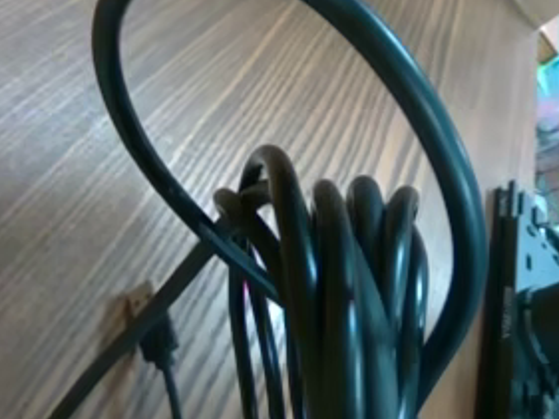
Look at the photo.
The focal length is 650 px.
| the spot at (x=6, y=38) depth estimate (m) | 0.276 |
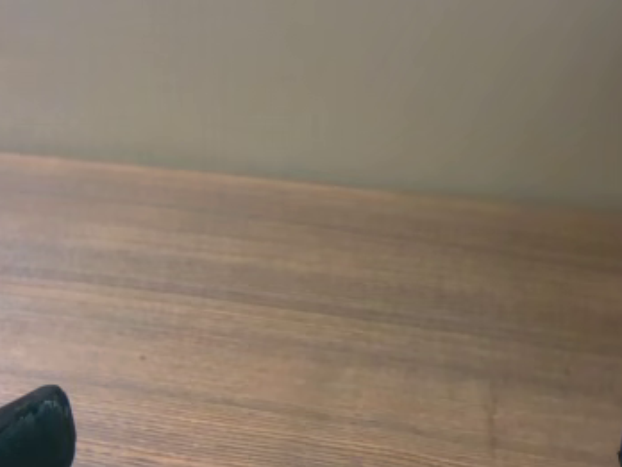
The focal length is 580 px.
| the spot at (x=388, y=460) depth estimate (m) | 0.316 |
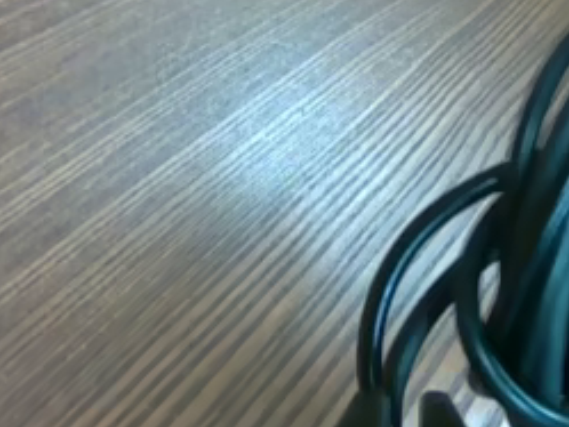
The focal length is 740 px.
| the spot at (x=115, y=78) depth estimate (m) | 0.292 |
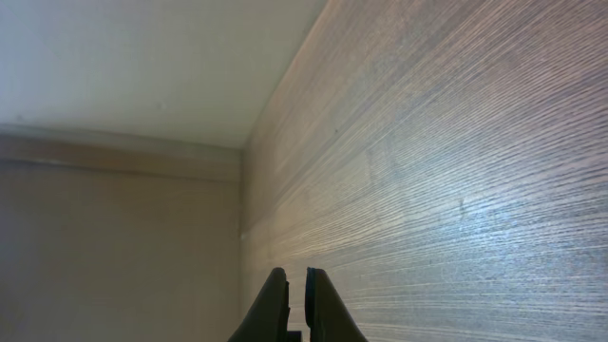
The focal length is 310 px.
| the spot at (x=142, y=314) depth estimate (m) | 0.743 |
